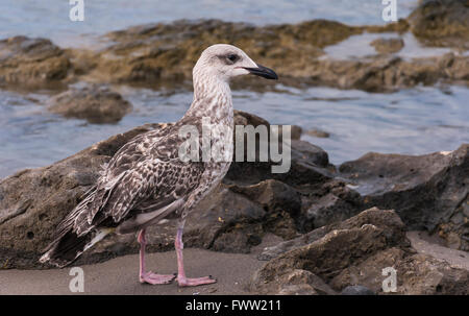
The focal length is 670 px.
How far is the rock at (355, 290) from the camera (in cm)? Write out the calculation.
Opposite edges: (340, 292), (375, 292)
True size ≈ 22.7 cm
Size in the image = 375 - 340 = 35 px
Depth = focal length * true size / size in the image = 670 * 22.7 / 35 = 434.5 cm
